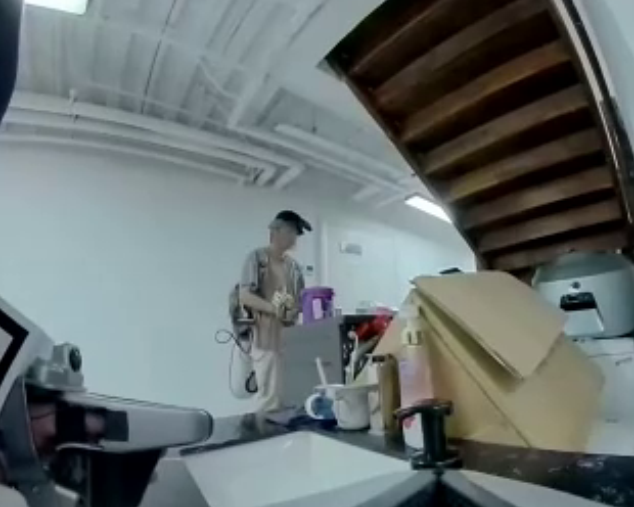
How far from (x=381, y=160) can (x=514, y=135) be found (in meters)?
1.291

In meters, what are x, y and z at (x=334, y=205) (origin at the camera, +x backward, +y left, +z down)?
(-3.340, -0.169, -0.497)

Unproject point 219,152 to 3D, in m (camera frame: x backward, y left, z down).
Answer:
(-2.537, 0.762, -0.772)

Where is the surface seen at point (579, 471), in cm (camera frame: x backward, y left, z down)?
(-22.0, -30.3, 26.7)

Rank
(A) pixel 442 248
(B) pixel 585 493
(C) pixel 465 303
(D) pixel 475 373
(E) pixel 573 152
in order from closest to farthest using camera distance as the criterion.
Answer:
(B) pixel 585 493 < (D) pixel 475 373 < (C) pixel 465 303 < (E) pixel 573 152 < (A) pixel 442 248

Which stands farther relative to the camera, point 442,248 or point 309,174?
point 442,248

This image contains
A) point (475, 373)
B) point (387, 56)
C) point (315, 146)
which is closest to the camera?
point (475, 373)

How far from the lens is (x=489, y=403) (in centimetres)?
40.5

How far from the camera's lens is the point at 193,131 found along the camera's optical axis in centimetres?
233.3

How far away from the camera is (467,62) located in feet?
4.916

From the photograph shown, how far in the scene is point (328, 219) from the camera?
3.258m

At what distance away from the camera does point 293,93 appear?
2062mm

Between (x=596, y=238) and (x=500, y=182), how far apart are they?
33.87 inches

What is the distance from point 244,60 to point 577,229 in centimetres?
247.0

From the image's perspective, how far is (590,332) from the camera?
0.882 m

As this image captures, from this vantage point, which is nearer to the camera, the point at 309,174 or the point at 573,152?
the point at 573,152

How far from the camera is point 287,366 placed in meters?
1.350

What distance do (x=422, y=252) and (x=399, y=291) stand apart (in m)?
0.686

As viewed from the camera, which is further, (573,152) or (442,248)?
(442,248)

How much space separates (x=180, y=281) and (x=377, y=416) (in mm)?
2231

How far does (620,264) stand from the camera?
918 mm

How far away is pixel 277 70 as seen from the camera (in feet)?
6.141

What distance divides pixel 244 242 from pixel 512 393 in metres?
2.605
